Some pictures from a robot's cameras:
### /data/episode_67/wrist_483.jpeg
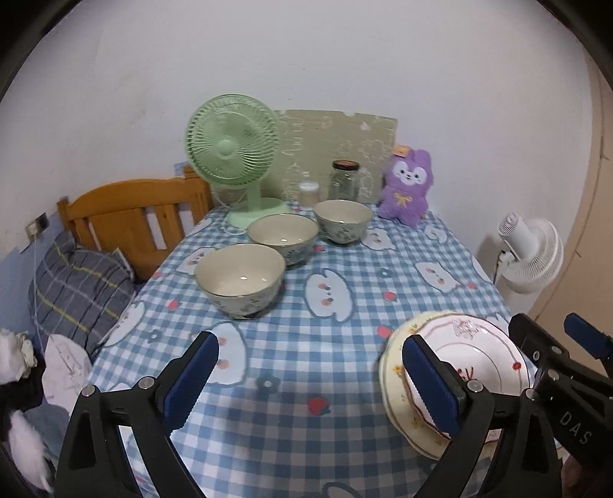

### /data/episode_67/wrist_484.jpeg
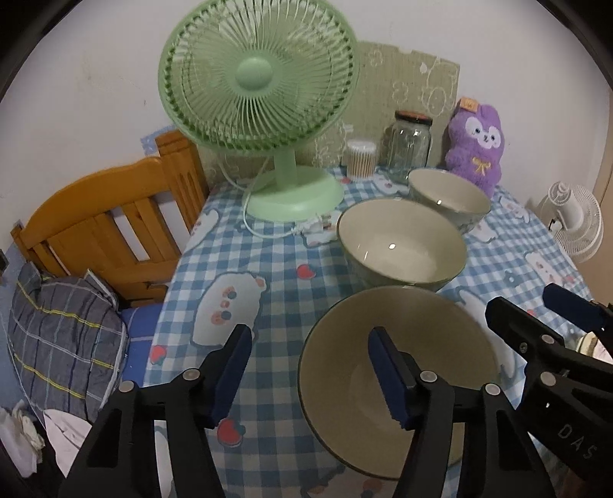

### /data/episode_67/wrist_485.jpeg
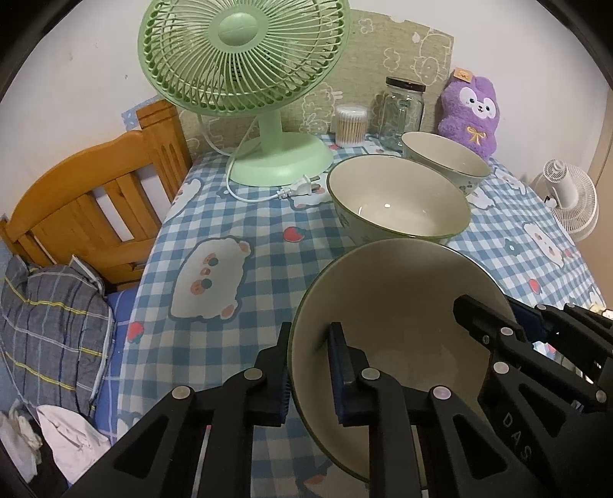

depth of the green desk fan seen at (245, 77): 161 mm
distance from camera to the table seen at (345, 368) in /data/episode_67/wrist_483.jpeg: 268 mm
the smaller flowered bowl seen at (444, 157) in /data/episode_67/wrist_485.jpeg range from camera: 278 mm
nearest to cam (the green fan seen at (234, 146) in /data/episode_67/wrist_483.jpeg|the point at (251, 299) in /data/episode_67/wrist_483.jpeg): The point at (251, 299) in /data/episode_67/wrist_483.jpeg
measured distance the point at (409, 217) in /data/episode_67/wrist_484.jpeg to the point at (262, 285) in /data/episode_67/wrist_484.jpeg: 179 mm
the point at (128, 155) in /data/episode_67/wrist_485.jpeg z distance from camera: 328 mm
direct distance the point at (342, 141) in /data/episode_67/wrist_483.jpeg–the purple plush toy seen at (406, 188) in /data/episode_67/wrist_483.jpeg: 220 mm
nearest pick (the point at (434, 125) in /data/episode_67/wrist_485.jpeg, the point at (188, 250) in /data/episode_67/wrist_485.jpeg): The point at (188, 250) in /data/episode_67/wrist_485.jpeg
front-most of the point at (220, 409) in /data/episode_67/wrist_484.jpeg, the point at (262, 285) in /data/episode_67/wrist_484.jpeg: The point at (220, 409) in /data/episode_67/wrist_484.jpeg
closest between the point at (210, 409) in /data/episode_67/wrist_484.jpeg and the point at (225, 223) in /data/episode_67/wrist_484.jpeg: The point at (210, 409) in /data/episode_67/wrist_484.jpeg
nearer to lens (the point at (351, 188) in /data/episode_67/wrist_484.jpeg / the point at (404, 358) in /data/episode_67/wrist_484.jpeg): The point at (404, 358) in /data/episode_67/wrist_484.jpeg
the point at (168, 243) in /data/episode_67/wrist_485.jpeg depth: 239 mm
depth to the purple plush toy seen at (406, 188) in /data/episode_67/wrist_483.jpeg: 550 mm
